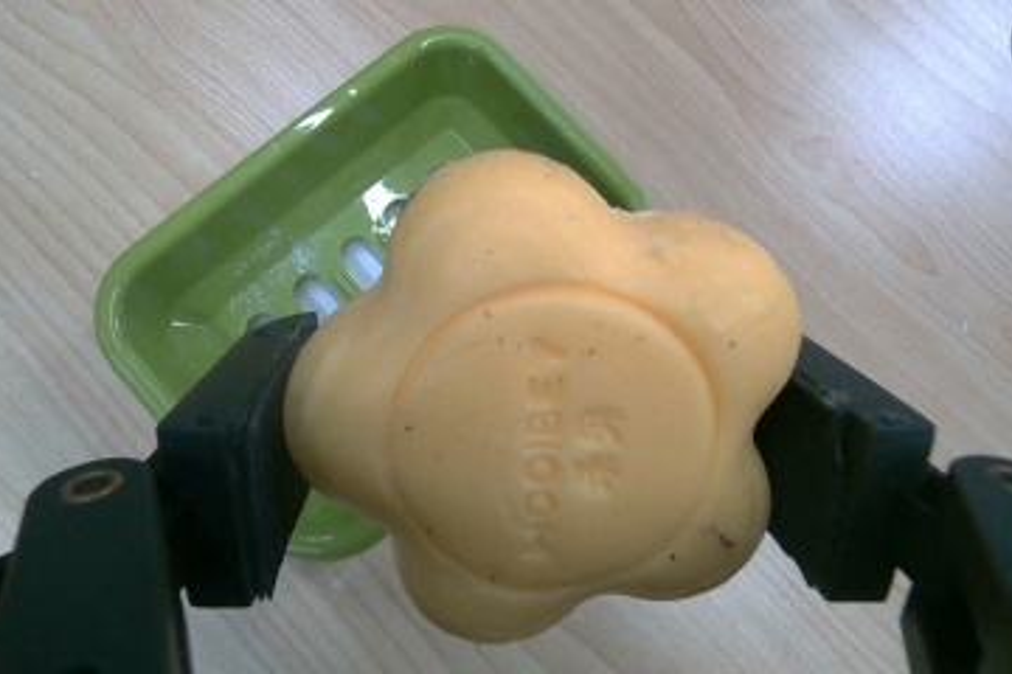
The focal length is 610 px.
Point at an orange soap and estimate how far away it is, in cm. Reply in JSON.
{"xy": [541, 391], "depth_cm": 6.3}
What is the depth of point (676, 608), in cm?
17.9
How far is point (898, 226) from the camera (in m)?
0.208
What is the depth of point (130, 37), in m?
0.198
